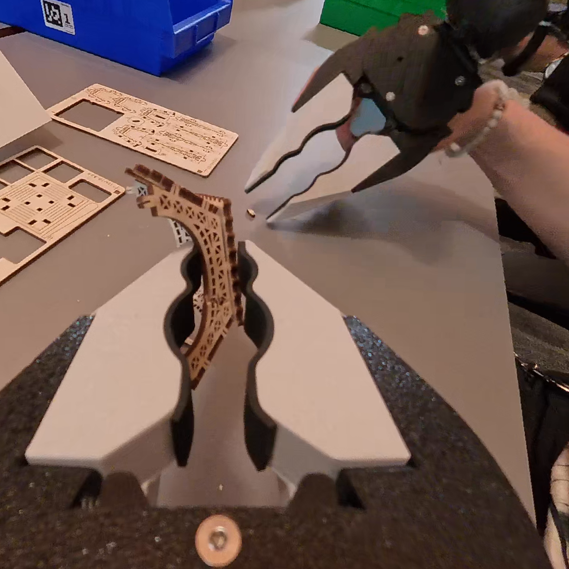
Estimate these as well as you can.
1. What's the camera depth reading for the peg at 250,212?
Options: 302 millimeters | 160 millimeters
302 millimeters
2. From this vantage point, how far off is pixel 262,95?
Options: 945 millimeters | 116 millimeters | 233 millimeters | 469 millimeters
469 millimeters
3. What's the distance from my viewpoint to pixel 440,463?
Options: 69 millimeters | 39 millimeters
69 millimeters
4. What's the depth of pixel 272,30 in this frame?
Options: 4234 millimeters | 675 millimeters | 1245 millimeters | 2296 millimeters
675 millimeters
